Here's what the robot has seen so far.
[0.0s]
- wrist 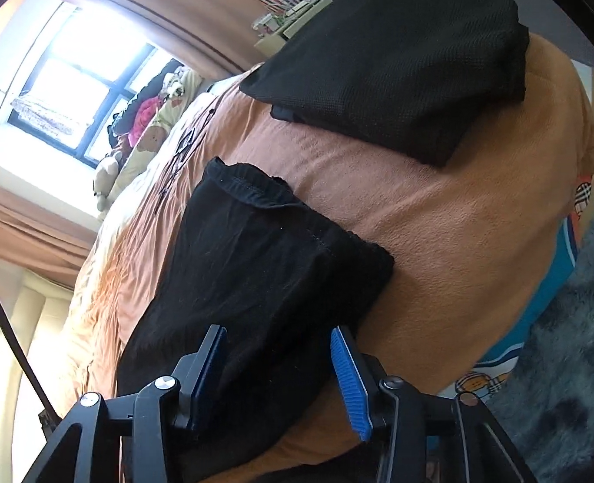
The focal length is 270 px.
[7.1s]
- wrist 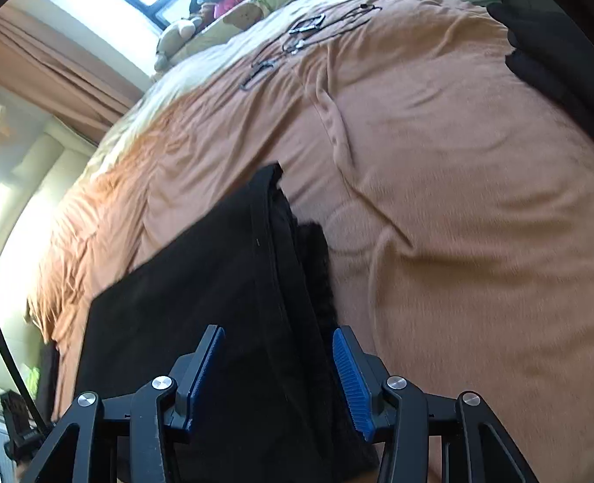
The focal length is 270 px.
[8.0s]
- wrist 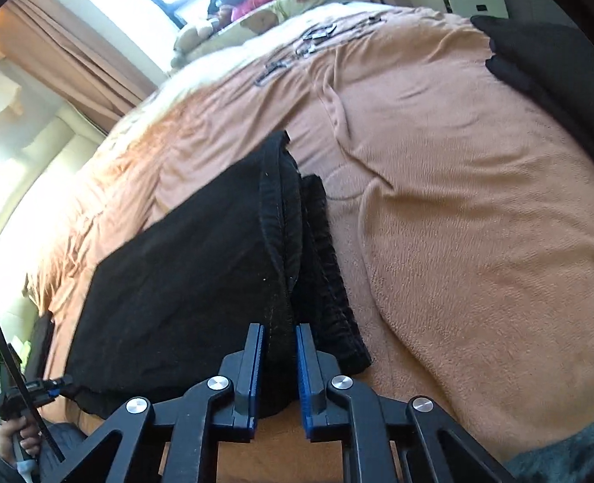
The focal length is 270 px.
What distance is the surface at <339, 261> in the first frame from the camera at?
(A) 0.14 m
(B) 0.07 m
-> (A)
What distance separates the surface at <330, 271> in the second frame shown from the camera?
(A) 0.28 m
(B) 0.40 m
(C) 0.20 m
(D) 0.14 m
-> (C)
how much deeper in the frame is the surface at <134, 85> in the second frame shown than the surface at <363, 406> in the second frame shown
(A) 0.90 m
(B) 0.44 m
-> (A)
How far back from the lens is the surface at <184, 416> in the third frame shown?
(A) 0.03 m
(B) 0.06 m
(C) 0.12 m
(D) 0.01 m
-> (B)
